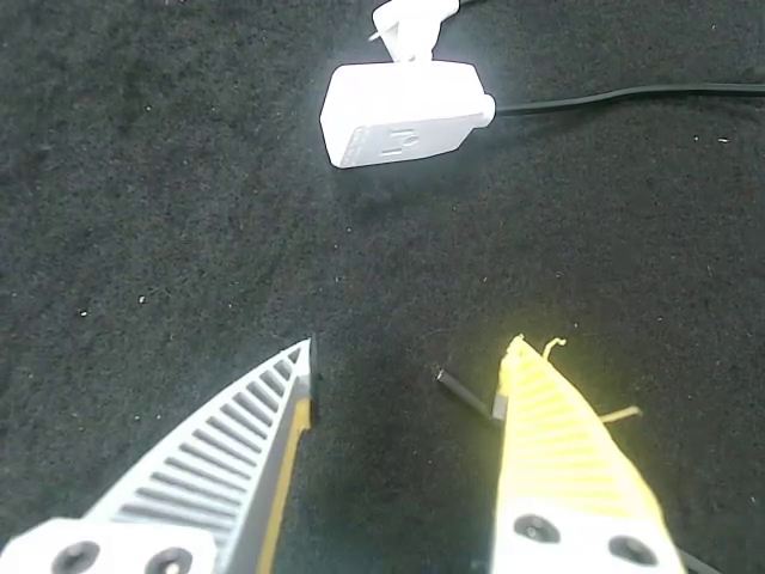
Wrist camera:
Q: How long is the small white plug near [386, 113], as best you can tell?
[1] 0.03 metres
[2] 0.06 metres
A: 2
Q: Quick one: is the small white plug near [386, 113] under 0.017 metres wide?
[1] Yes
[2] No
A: 2
